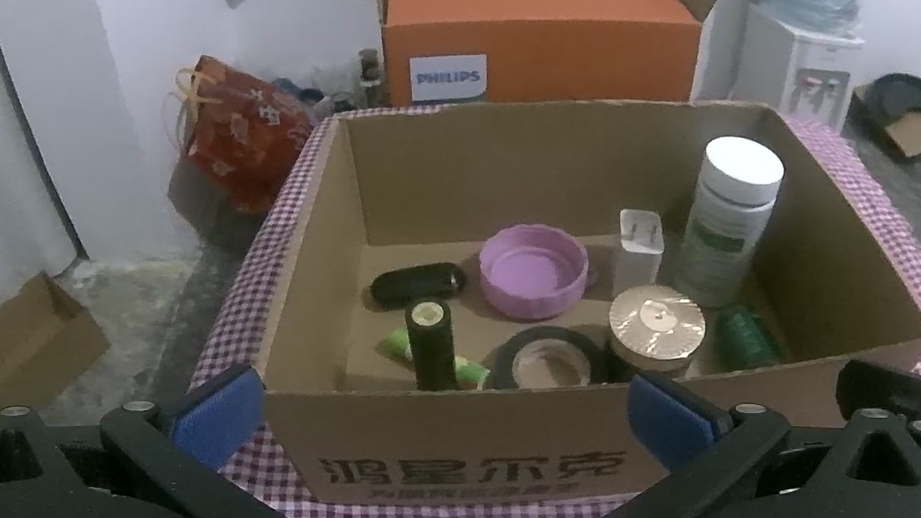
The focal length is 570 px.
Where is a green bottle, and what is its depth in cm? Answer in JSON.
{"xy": [742, 336], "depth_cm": 31.6}
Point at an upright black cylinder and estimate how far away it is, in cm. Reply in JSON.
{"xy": [430, 347], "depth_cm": 27.9}
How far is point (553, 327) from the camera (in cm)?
34.6
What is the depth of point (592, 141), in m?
0.375
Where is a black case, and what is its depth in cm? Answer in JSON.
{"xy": [417, 282], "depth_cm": 38.2}
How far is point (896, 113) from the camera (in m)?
1.324
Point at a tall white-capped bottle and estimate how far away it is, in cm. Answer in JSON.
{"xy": [731, 225], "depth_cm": 32.5}
